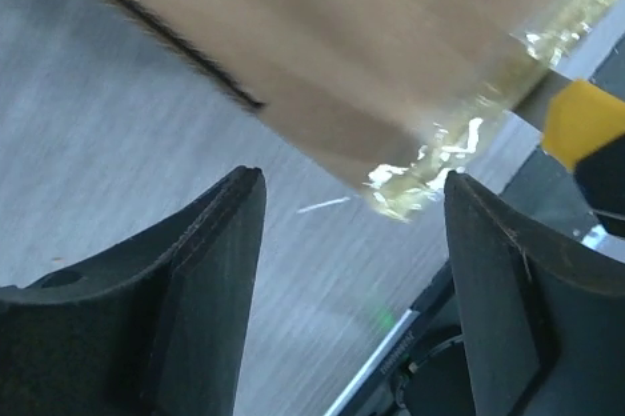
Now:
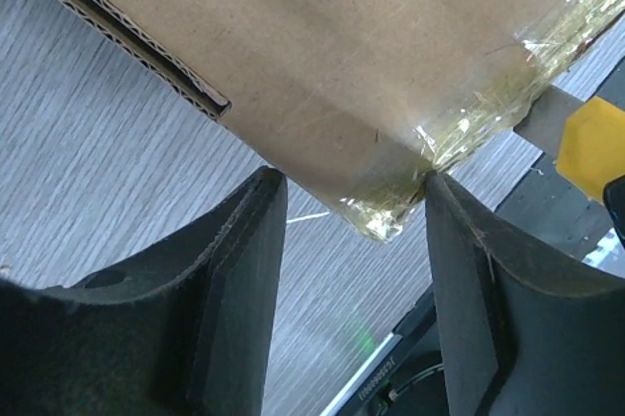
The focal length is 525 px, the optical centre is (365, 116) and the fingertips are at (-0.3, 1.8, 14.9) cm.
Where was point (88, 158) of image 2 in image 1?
[129, 156]
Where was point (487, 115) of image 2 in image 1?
[497, 103]
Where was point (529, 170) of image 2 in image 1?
[534, 150]
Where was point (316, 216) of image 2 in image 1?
[337, 201]
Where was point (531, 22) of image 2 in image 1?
[531, 15]
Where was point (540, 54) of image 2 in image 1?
[540, 43]
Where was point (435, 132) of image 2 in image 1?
[448, 120]
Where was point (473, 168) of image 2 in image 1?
[483, 151]
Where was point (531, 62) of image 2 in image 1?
[531, 51]
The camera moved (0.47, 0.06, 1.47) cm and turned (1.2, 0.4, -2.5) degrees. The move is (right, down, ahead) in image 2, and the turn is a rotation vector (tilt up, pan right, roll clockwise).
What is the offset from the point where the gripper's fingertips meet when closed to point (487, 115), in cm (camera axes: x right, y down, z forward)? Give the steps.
In image 1: (497, 103)
Lens distortion: small
Corrected for the turn = (497, 103) rotated by (-1.2, -0.4, 2.5) degrees = (493, 120)
Disparity in x = 493 − 487 = 6 px, too small to triangulate
Depth ≈ 14.1 cm
Right of the camera = (x − centre x) × depth ÷ focal length = (487 − 365) × 14.1 ÷ 525 = 3.3 cm
Down from the camera = (y − centre y) × depth ÷ focal length = (115 − 116) × 14.1 ÷ 525 = 0.0 cm
From the fingertips = (right, down, depth) − fingertips = (3.3, 0.0, 14.1) − (-0.3, 1.8, 14.9) = (3.6, -1.8, -0.8) cm
Would closing now pinch that exact spot? no
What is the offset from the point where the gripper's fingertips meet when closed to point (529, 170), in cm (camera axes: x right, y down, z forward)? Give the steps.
In image 1: (534, 150)
Lens distortion: small
Corrected for the turn = (534, 150) rotated by (-1.2, -0.4, 2.5) degrees = (528, 168)
Disparity in y = 168 − 170 = -2 px, too small to triangulate
Depth ≈ 26.6 cm
Right of the camera = (x − centre x) × depth ÷ focal length = (529 − 365) × 26.6 ÷ 525 = 8.3 cm
Down from the camera = (y − centre y) × depth ÷ focal length = (170 − 116) × 26.6 ÷ 525 = 2.7 cm
From the fingertips = (right, down, depth) − fingertips = (8.3, 2.7, 26.6) − (-0.3, 1.8, 14.9) = (8.6, 0.9, 11.7) cm
Would closing now pinch that exact spot? no
